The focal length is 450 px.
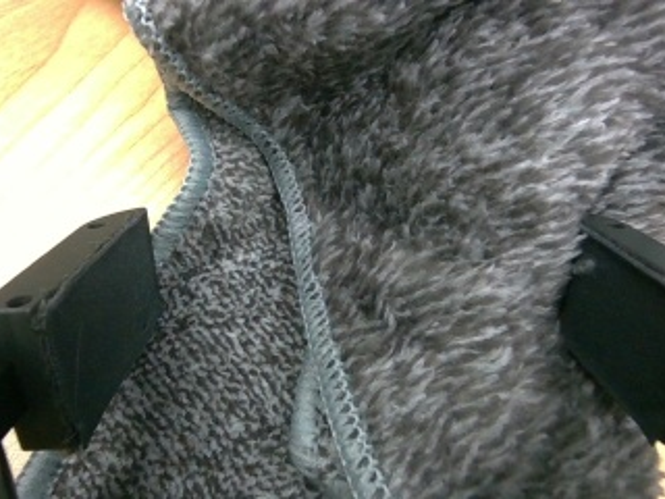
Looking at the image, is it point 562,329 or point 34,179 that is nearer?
point 562,329

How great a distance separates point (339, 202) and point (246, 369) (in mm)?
38

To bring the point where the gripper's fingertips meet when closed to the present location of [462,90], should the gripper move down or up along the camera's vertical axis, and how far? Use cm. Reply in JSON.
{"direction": "up", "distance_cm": 2.3}

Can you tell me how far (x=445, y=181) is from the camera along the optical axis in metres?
0.082

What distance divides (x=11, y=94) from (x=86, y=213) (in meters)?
0.043

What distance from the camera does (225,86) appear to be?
9.5 centimetres

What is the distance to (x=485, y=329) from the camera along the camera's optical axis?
7.2 centimetres

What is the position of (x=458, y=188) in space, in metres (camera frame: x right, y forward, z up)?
(0.022, 0.080, 0.011)

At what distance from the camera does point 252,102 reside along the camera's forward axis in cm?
9.7

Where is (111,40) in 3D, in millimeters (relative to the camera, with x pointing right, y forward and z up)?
(-64, 128, 61)

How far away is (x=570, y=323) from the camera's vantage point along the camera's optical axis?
0.075 m

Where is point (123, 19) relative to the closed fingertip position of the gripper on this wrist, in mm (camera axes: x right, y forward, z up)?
(-64, 23, 63)

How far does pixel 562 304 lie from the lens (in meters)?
0.076

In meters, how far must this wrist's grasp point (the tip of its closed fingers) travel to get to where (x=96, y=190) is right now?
0.060

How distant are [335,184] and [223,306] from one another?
0.112ft

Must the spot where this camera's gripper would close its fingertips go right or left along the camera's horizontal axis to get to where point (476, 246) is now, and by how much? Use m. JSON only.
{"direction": "right", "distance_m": 0.022}

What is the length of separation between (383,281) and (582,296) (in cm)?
3.2

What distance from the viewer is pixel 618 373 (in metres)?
0.067

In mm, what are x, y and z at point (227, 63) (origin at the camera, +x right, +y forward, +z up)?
(-21, 90, 38)

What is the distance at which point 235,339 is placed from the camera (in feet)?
0.288

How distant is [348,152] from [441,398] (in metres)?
0.050

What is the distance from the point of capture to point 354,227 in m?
0.091

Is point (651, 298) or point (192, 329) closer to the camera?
point (651, 298)

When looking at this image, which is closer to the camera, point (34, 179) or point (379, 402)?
point (379, 402)

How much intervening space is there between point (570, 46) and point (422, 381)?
0.059 m
